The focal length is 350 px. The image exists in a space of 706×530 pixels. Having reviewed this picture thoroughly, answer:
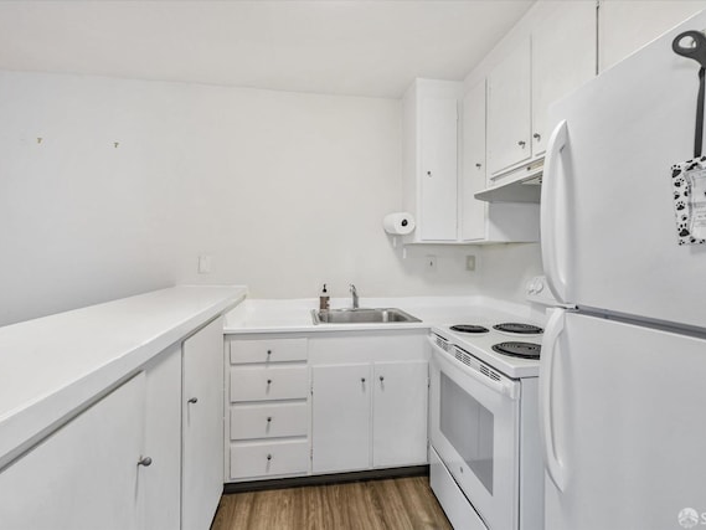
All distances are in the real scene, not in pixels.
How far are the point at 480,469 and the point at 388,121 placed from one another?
2268 millimetres

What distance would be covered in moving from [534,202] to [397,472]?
172 centimetres

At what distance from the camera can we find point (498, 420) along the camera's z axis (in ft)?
4.05

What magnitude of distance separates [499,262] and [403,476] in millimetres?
1493

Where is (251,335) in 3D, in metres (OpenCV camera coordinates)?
(-0.55, 0.38, 1.89)

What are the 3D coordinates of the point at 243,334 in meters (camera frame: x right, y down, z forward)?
(-0.58, 0.38, 1.88)

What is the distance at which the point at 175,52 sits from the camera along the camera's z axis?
206 cm

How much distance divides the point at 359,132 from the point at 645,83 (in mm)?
2095

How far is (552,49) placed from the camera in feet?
4.72

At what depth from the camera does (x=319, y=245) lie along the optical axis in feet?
8.26

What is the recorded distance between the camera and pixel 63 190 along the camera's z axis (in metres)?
2.33

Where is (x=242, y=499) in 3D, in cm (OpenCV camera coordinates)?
(-58, 124, 185)

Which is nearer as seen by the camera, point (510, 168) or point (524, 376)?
point (524, 376)

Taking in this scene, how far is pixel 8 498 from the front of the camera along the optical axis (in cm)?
47

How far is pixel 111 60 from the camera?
2.15 meters

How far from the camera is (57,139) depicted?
233 centimetres

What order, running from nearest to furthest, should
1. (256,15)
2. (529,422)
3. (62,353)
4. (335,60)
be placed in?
(62,353), (529,422), (256,15), (335,60)

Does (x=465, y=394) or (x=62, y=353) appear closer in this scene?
(x=62, y=353)

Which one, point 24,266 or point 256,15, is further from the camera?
point 24,266

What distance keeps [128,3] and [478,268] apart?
8.41 feet

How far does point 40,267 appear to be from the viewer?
231 centimetres

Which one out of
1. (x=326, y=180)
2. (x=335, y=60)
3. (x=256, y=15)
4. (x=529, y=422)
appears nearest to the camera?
(x=529, y=422)

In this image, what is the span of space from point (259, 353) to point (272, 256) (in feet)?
2.62
